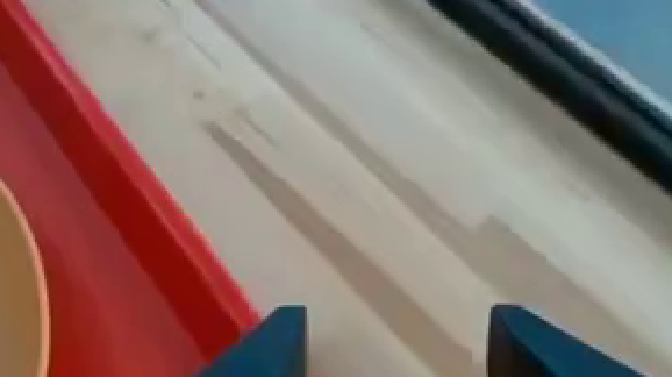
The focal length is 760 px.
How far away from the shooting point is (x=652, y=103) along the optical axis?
0.34 meters

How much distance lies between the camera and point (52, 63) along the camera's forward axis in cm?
33.2

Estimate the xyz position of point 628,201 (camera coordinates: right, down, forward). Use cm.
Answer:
(12.9, 0.6, 33.2)

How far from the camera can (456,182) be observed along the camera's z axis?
1.094ft

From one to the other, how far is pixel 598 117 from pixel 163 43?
211 millimetres

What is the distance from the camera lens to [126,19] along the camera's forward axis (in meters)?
0.38

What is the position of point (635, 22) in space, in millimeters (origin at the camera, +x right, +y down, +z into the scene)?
(685, -379, 1732)

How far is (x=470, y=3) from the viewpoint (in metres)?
0.38

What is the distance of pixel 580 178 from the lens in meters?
0.34

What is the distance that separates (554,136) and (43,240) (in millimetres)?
230

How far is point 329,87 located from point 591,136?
4.92 inches

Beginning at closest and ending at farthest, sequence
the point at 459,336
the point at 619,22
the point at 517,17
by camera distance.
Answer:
the point at 459,336, the point at 517,17, the point at 619,22

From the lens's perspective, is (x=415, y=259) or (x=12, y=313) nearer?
(x=12, y=313)

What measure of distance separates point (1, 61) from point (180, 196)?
0.384 ft

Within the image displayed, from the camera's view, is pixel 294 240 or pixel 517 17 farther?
pixel 517 17

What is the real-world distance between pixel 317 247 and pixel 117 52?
0.479 feet

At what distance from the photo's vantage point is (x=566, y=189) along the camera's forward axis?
1.097ft

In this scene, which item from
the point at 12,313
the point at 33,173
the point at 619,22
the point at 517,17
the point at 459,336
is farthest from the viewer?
the point at 619,22

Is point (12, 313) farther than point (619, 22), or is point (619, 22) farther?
point (619, 22)

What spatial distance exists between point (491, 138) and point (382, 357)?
0.394 ft

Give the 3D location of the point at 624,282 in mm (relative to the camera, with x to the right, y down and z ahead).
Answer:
(118, 39, 309)

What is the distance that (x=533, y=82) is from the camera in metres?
0.37

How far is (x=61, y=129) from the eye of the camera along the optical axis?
1.078 feet
